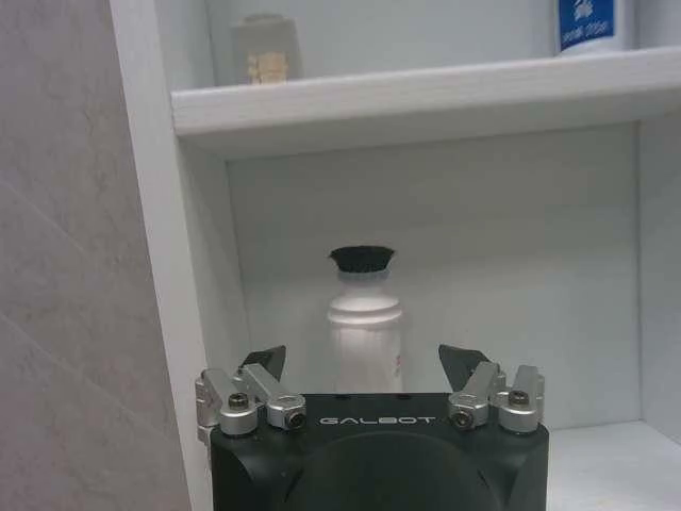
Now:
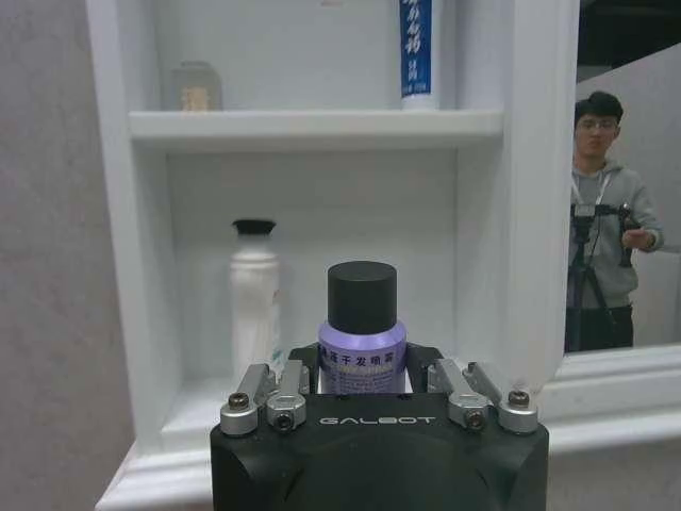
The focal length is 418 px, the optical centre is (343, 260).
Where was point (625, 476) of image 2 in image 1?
out of view
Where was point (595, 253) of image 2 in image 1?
out of view
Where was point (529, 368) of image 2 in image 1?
out of view
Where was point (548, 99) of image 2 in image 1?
out of view
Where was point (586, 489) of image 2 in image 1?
out of view
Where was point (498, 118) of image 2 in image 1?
out of view
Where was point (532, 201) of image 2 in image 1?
out of view
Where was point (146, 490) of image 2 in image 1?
out of view
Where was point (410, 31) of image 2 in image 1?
out of view
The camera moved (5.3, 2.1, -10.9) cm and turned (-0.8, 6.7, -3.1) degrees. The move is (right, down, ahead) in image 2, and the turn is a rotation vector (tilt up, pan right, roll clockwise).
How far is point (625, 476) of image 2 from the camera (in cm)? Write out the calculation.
Same point in image 1: out of view, so can't triangulate
Depth ≈ 44.4 cm
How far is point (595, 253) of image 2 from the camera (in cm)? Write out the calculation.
Same point in image 1: out of view, so can't triangulate
Depth ≈ 34.1 cm
